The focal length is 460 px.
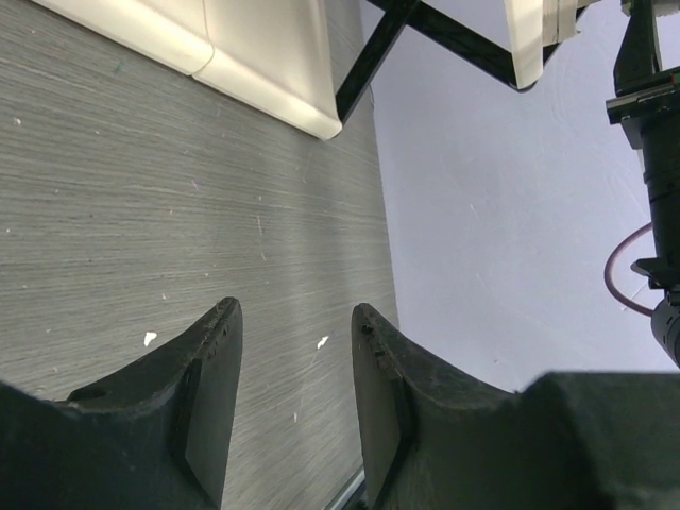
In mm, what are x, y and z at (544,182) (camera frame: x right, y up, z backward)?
(284, 102, -664)

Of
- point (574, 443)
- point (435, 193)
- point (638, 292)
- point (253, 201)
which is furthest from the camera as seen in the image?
point (435, 193)

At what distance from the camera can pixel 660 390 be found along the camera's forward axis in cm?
3.6

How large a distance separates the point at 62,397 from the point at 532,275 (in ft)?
2.028

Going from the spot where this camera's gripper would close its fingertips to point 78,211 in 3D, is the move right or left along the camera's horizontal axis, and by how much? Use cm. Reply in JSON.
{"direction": "left", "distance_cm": 12.0}

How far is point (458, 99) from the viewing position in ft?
2.309

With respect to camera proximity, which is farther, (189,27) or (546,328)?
(546,328)

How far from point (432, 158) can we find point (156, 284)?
0.542 meters

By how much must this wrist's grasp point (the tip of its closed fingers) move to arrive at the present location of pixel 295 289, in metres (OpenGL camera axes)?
(-0.027, -0.014, -0.280)

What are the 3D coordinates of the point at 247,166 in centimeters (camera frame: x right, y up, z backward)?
(-7.8, 7.4, -37.7)

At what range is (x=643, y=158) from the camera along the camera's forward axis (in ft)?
1.146

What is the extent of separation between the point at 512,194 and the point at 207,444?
0.660 meters

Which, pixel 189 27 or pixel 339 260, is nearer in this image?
pixel 189 27

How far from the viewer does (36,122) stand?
209 mm

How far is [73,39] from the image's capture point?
9.23 inches

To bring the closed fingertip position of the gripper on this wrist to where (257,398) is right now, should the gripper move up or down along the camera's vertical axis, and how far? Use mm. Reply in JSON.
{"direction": "down", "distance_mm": 93}

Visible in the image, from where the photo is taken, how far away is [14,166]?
0.196 metres

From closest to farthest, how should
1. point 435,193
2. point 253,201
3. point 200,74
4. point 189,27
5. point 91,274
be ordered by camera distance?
point 91,274, point 189,27, point 200,74, point 253,201, point 435,193

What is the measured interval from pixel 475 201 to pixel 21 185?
0.609 metres

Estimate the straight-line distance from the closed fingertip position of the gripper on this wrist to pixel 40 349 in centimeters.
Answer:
13.4

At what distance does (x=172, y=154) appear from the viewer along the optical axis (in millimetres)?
295

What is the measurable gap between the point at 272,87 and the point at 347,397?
331 millimetres

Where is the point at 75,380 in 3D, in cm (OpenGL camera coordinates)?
(-12.9, -6.1, -21.2)

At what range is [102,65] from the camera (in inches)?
9.85

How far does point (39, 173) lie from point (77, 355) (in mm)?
90

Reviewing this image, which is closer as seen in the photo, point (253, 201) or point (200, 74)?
point (200, 74)

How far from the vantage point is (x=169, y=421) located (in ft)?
0.213
